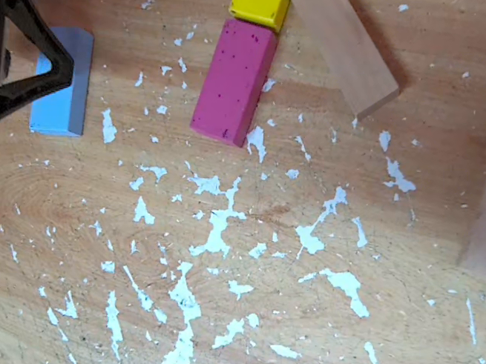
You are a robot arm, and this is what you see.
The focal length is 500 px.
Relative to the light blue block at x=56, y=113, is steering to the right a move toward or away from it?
Away from
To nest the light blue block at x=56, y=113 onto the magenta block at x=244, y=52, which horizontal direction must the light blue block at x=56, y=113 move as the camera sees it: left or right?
Right
